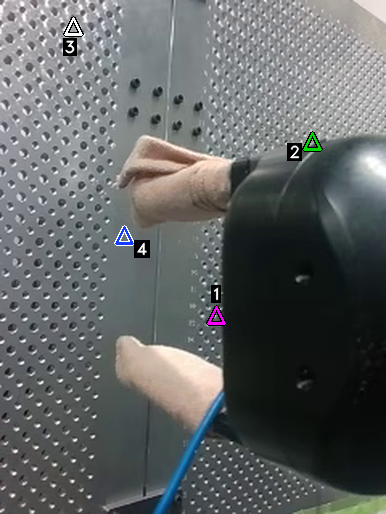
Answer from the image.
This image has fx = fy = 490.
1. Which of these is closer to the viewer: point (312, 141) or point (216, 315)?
point (216, 315)
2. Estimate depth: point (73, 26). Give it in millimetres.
478mm
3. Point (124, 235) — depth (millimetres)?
515mm
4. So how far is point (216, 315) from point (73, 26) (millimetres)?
355mm
